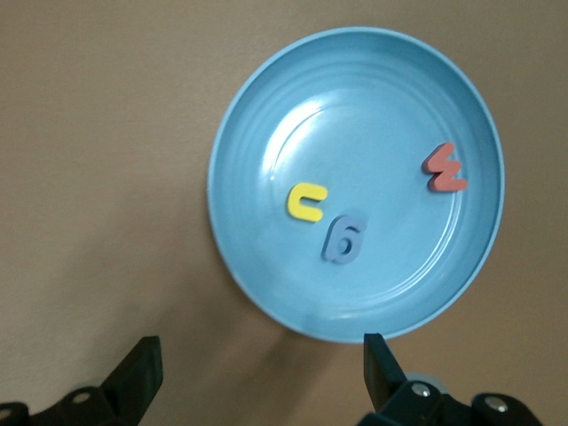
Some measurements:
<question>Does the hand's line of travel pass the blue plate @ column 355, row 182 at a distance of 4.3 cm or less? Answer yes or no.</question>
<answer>no</answer>
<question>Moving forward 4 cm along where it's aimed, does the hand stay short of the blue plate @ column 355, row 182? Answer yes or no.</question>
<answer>yes</answer>
